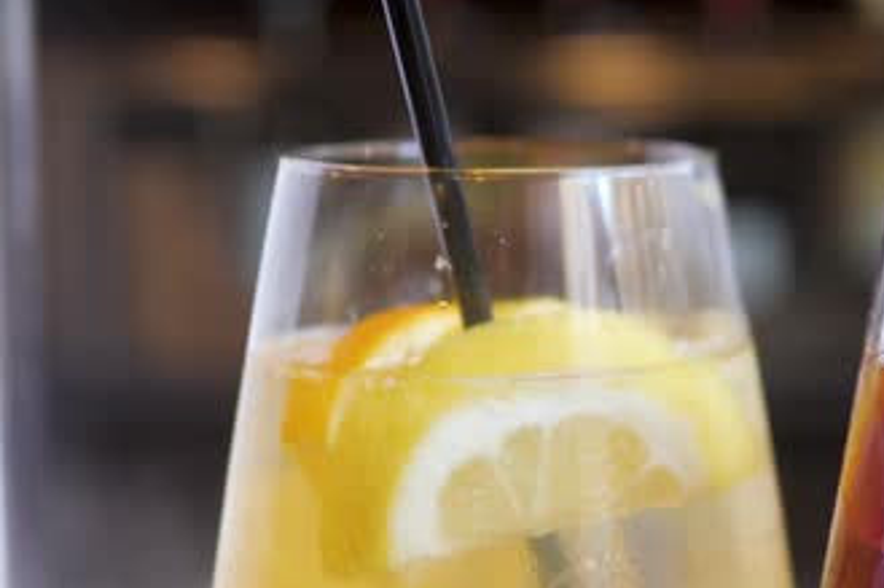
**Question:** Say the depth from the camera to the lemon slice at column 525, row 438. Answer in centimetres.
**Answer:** Roughly 46.1 centimetres.

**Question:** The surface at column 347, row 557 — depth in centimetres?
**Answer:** Roughly 46.1 centimetres.

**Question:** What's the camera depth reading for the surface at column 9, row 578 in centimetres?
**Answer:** Roughly 52.8 centimetres.

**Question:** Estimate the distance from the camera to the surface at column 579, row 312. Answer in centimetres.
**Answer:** Roughly 47.5 centimetres.

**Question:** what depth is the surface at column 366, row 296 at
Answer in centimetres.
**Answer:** Roughly 48.4 centimetres.

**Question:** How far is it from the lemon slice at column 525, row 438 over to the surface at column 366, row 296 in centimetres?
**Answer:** Roughly 4.1 centimetres.

